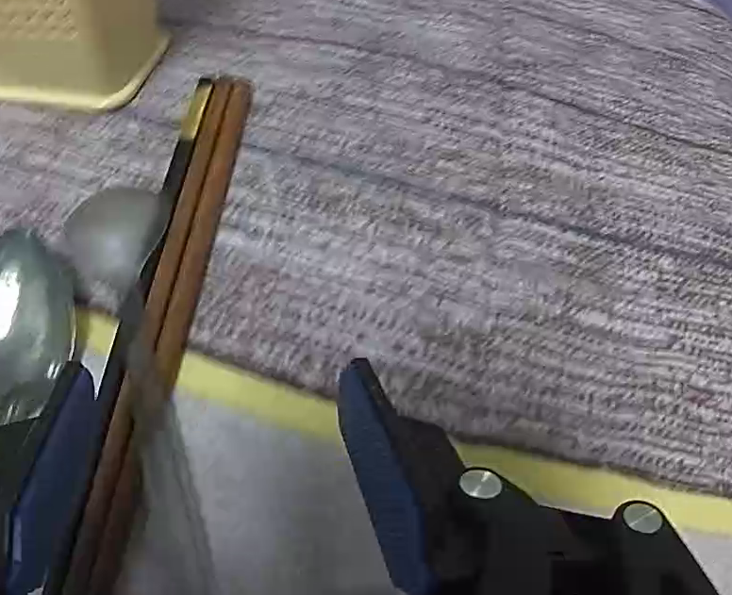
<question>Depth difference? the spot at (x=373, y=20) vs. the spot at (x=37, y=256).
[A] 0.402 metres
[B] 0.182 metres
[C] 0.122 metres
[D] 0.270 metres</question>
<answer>C</answer>
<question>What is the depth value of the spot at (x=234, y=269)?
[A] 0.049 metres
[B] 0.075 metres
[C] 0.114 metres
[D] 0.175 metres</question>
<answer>D</answer>
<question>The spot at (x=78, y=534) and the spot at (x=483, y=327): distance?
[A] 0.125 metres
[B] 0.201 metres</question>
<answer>A</answer>
